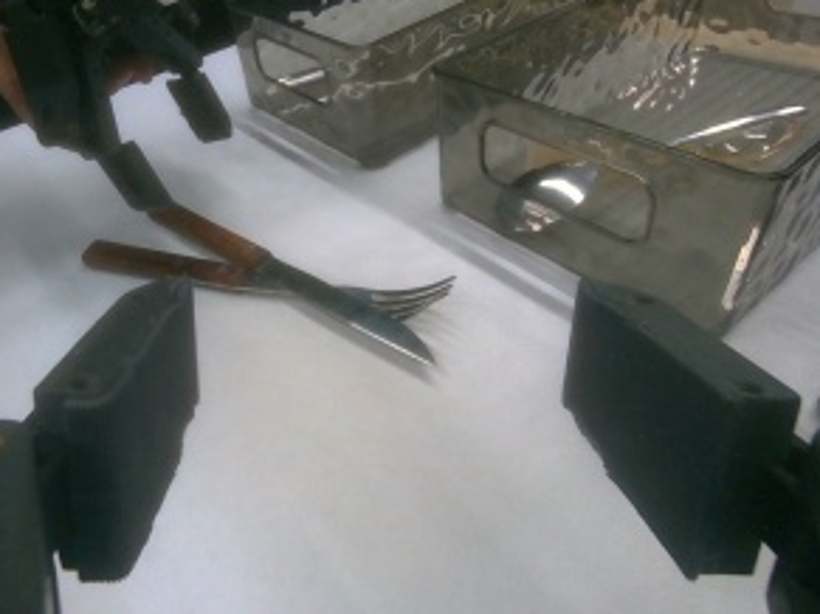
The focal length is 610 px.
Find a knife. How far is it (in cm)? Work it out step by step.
Location: (125, 164)
Endpoints: (102, 155), (383, 343)
Size in the image = √((383 - 102)² + (343 - 155)²) = 338 px
Real size ≈ 16.4 cm
Depth = focal length · real size / size in the image = 610 · 16.4 / 338 = 29.6 cm
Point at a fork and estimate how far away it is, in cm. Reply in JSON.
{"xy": [108, 254], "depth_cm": 32.9}
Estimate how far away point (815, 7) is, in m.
0.367
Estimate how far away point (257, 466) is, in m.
0.226
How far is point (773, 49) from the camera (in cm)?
39.4
